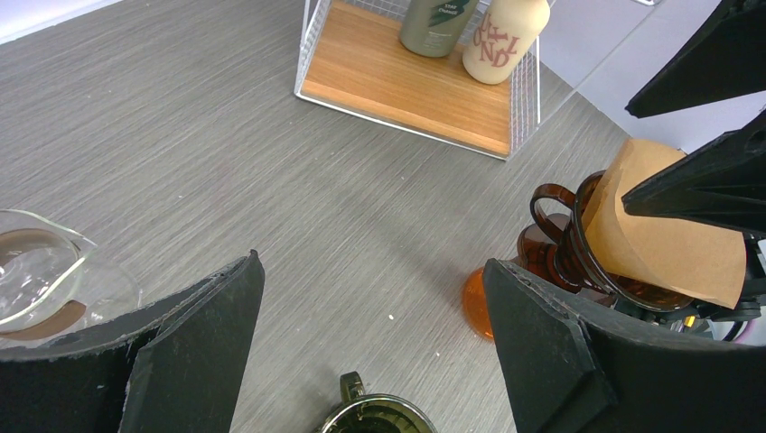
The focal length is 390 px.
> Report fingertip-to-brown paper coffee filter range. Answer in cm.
21.3 centimetres
